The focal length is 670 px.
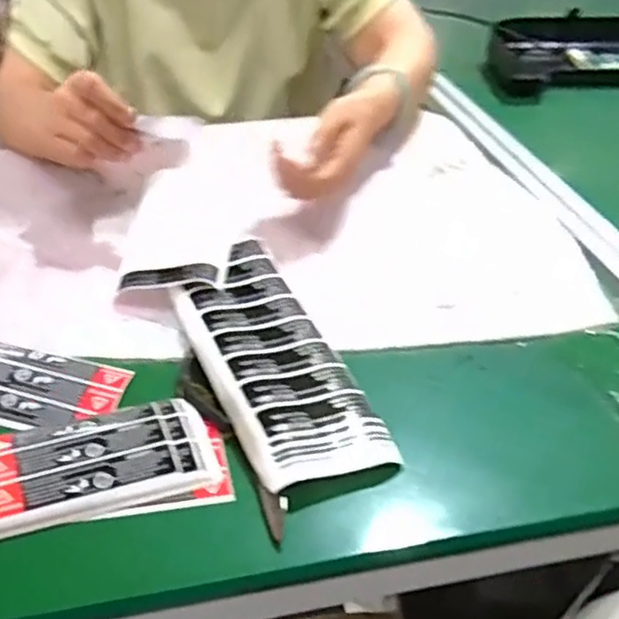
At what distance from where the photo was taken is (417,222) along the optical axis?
694 mm

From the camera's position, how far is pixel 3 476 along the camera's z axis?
0.384m

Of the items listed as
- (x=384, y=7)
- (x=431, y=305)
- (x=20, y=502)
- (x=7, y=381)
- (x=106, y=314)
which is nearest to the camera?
(x=20, y=502)

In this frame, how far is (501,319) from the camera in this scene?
58.3 centimetres

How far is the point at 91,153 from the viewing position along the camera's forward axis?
58.0cm

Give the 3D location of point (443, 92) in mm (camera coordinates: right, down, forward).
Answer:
(153, -249, 942)

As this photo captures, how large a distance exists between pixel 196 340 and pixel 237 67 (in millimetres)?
538

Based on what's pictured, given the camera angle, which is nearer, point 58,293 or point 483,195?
point 58,293

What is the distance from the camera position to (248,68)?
92.6 cm

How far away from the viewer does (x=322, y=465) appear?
0.416m

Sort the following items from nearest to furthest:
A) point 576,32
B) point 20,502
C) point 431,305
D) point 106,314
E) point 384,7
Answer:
point 20,502 < point 106,314 < point 431,305 < point 384,7 < point 576,32

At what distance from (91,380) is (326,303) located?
0.194 metres

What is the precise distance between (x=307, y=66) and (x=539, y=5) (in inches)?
29.37

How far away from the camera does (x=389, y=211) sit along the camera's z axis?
0.704 meters

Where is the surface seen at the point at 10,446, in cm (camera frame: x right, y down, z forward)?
(-19.4, 8.7, 40.5)

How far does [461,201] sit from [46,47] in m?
0.485

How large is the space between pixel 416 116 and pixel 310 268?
35.3 cm

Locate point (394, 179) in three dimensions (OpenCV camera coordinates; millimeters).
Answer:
(81, -123, 761)

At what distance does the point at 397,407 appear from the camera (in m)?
0.501

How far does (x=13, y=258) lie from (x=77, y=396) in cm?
16.8

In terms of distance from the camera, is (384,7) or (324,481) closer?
(324,481)

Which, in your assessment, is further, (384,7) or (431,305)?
(384,7)

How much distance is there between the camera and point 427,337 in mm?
557
